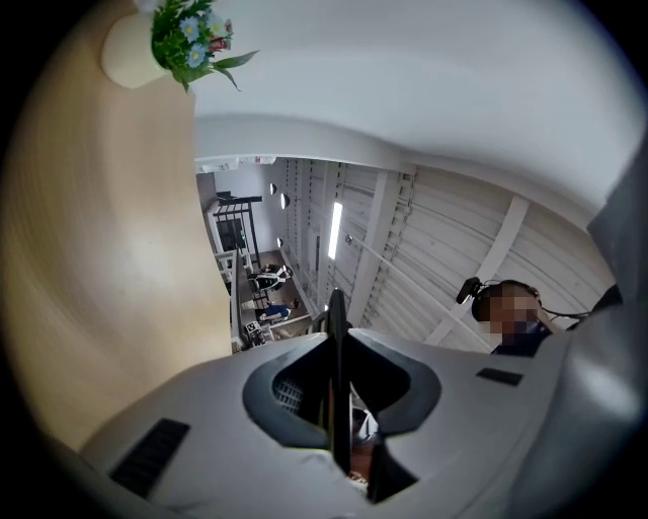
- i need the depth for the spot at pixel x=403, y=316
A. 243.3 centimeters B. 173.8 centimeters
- A
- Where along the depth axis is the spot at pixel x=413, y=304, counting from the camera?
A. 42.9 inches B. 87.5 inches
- B
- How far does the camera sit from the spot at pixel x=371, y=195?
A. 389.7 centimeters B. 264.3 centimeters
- B
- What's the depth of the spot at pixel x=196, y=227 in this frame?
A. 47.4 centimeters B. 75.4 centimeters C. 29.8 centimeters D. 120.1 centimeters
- A
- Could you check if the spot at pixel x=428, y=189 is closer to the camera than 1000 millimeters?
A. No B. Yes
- A
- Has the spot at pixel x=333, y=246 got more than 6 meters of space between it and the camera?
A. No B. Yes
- A
